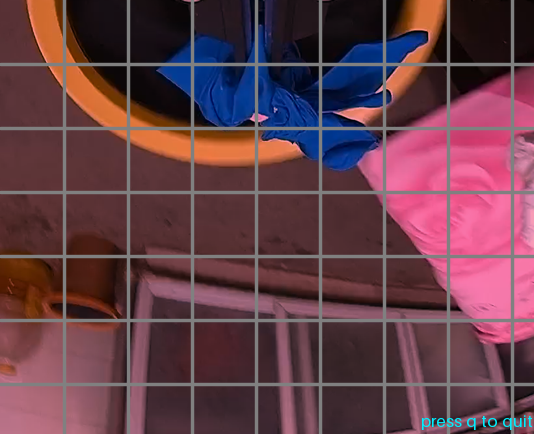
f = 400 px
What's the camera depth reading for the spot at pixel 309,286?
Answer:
1548 millimeters.
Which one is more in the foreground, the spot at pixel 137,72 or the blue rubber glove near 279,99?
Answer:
The blue rubber glove near 279,99.
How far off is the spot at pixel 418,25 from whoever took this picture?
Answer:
233 millimeters.
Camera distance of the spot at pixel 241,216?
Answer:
1234 millimeters.
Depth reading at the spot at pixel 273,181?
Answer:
1104 millimeters.
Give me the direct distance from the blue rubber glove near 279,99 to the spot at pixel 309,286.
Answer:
1467 millimeters.
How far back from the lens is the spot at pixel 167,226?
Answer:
1262 millimeters.
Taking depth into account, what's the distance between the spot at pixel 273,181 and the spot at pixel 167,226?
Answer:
395 millimeters.
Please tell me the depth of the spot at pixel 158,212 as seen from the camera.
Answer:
1195 millimeters.
